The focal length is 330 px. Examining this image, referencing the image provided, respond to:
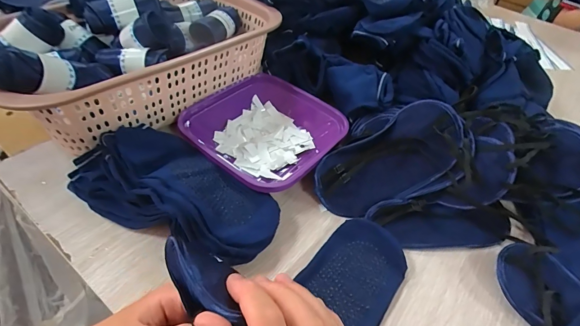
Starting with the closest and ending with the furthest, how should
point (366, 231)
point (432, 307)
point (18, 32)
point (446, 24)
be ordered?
1. point (432, 307)
2. point (366, 231)
3. point (18, 32)
4. point (446, 24)

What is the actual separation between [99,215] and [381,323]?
32.0 cm

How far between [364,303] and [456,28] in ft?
1.44

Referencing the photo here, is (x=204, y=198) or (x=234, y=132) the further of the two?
(x=234, y=132)

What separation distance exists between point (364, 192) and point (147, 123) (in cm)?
29.4

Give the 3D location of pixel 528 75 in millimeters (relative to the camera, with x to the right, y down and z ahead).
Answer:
(405, -148, 562)

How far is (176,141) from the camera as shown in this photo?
414mm

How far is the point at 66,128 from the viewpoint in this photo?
37.6 cm

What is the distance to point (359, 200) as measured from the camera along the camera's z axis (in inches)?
15.61

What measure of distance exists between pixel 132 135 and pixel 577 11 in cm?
132.3

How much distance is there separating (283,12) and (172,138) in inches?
10.82

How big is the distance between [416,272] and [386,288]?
45 millimetres

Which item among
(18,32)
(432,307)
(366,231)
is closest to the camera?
(432,307)

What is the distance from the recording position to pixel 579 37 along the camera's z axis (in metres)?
0.95

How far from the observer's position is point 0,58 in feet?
1.09

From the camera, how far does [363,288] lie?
1.099ft

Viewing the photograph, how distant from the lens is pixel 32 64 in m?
0.34

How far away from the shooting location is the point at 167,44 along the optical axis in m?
0.47

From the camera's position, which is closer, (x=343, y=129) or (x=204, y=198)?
(x=204, y=198)

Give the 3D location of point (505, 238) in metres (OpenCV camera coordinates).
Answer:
(0.255, 0.090, 0.393)

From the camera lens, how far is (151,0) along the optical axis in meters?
0.54

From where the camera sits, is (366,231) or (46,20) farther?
(46,20)

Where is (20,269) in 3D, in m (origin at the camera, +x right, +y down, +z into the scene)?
(-0.417, 0.164, 0.514)
